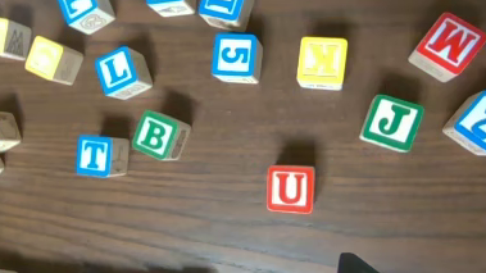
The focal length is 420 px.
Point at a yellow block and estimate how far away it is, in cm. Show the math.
Position in the image: (322, 54)
Edge pixels: (320, 87), (324, 37)
Size in the image = sqrt((324 - 320)^2 + (87 - 37)^2) = 50 px
Actual size ≈ 3.3 cm
Distance = focal length * actual size / size in the image = 420 * 3.3 / 50 = 27.7 cm
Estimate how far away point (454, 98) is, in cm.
28.0
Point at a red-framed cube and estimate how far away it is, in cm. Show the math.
Position in the image: (291, 178)
Edge pixels: (267, 187), (313, 190)
Size in the image = sqrt((313 - 267)^2 + (190 - 187)^2) = 46 px
Actual size ≈ 3.1 cm
Distance = focal length * actual size / size in the image = 420 * 3.1 / 46 = 28.3 cm
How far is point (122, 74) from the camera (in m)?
0.32
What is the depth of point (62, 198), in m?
0.37
